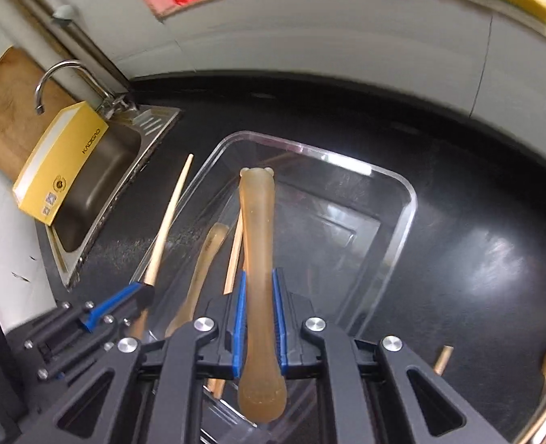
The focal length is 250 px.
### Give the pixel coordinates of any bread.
I don't see any bread in this image.

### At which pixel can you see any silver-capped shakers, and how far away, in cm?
I can't find the silver-capped shakers in this picture.

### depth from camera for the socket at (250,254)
I'd need a view that shows the socket, and this one doesn't.

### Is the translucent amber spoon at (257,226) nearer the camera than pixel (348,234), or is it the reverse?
the translucent amber spoon at (257,226)

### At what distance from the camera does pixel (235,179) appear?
roughly 28.2 cm

